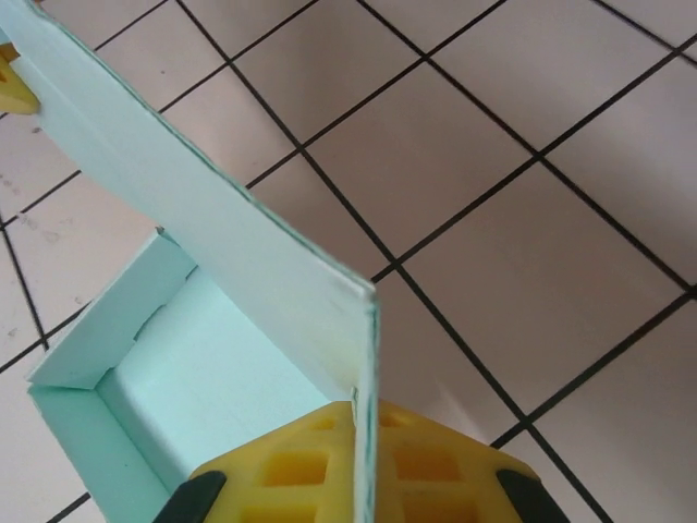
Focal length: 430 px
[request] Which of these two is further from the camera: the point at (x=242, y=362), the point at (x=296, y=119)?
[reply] the point at (x=296, y=119)
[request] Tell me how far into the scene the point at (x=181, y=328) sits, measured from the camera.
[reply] approximately 24.6 centimeters
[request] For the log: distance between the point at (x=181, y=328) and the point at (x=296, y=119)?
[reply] approximately 15.0 centimeters
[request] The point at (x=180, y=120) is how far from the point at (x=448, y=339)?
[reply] approximately 23.5 centimeters
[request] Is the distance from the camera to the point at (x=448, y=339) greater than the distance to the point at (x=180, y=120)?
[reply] no
